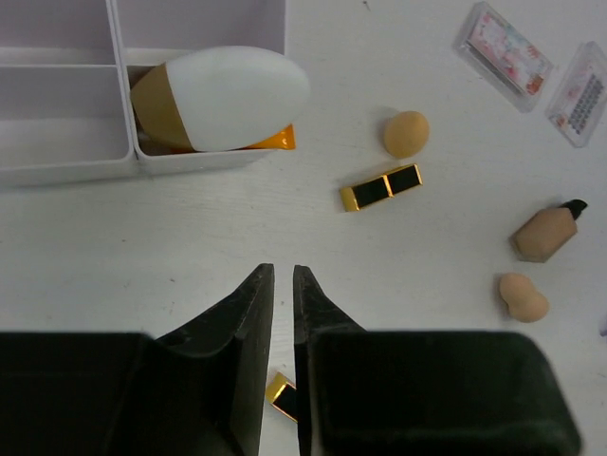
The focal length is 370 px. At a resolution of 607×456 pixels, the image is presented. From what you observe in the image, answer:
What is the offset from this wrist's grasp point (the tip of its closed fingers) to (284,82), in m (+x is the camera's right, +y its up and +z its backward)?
(-0.002, 0.100, -0.058)

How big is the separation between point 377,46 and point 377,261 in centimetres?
20.9

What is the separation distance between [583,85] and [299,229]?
1.369ft

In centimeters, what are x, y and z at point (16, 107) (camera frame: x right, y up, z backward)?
(-18.2, 8.0, -23.9)

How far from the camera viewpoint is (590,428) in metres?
0.464

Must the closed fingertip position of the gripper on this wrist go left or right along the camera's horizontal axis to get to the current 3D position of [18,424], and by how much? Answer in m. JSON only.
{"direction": "left", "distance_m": 0.017}

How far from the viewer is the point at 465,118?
0.396 m

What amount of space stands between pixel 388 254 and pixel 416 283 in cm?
4.5

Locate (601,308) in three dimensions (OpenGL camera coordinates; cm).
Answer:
(39.1, -9.8, -47.1)

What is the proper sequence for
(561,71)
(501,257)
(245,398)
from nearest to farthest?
(245,398), (501,257), (561,71)

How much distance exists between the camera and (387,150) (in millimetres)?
360

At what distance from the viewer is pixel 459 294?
394 millimetres

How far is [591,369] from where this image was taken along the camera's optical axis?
46.5 centimetres

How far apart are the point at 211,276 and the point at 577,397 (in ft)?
1.558

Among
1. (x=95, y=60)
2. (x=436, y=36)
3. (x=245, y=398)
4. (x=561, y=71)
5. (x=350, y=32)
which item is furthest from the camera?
(x=561, y=71)

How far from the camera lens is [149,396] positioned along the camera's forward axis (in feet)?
0.130

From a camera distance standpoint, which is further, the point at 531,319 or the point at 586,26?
the point at 586,26

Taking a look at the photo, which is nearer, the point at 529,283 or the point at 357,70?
the point at 357,70

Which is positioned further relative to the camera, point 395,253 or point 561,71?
point 561,71

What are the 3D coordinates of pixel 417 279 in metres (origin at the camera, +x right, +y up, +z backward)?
(0.123, -0.049, -0.375)

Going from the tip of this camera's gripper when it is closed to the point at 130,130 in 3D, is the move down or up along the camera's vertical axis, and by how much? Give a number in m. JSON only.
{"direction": "up", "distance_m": 0.074}

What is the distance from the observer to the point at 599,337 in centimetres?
47.0

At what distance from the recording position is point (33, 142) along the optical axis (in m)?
0.261

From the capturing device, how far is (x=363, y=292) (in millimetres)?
355

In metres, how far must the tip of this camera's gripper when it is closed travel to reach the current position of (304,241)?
0.185

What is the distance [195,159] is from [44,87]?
93mm

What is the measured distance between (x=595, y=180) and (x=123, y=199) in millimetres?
544
